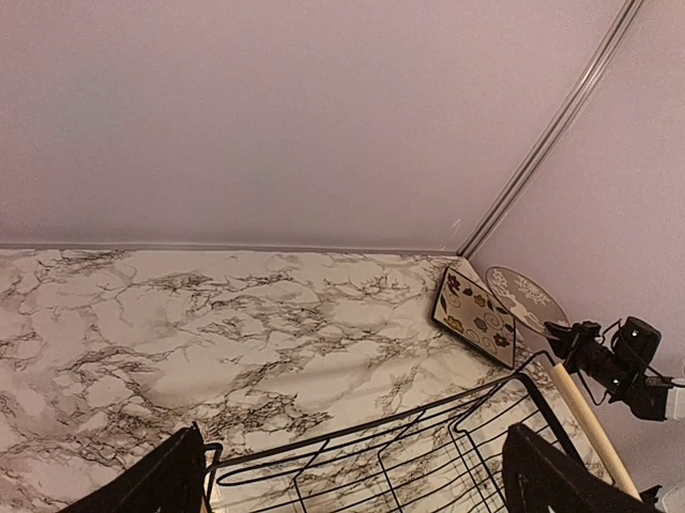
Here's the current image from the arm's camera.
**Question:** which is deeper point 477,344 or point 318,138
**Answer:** point 477,344

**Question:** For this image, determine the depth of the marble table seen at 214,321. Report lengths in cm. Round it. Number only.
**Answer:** 49

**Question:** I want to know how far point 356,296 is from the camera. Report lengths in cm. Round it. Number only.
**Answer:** 66

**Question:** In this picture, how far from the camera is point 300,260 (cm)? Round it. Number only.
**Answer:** 67

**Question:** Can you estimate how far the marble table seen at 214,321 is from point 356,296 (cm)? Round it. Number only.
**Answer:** 27

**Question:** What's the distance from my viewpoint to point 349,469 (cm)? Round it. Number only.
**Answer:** 41

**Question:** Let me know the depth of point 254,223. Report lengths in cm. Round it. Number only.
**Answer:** 62

